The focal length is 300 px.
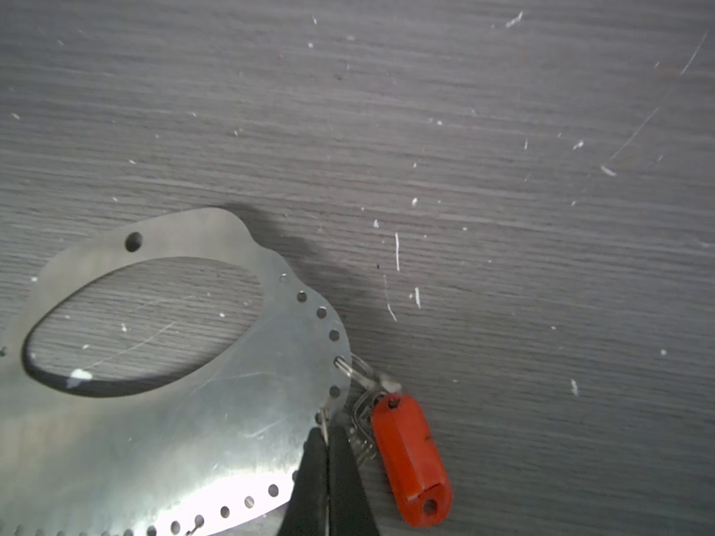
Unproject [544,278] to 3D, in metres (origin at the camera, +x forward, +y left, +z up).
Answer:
(0.143, -0.083, -0.004)

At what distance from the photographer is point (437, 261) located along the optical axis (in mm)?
141

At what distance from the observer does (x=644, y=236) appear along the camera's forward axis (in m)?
0.150

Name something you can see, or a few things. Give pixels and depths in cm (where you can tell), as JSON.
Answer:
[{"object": "red-orange tag", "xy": [409, 459], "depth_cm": 10.7}, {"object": "key ring", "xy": [362, 409]}, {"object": "small split ring", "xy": [366, 379]}]

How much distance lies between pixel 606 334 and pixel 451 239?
0.076m

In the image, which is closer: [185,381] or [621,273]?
[185,381]

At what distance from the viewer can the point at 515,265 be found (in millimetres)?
144

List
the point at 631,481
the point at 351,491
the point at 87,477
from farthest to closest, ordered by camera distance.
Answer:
the point at 631,481 → the point at 87,477 → the point at 351,491

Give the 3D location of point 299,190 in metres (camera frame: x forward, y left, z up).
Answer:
(0.142, 0.029, 0.035)

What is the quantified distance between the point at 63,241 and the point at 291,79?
133mm

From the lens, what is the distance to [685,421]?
0.447 ft

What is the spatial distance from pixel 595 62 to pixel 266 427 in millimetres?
228

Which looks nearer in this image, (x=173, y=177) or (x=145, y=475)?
(x=145, y=475)

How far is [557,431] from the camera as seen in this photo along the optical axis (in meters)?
0.132

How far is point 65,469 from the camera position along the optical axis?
106 mm

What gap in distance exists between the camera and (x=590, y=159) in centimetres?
15.6

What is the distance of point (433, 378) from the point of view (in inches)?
5.20

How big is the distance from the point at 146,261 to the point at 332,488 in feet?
0.400
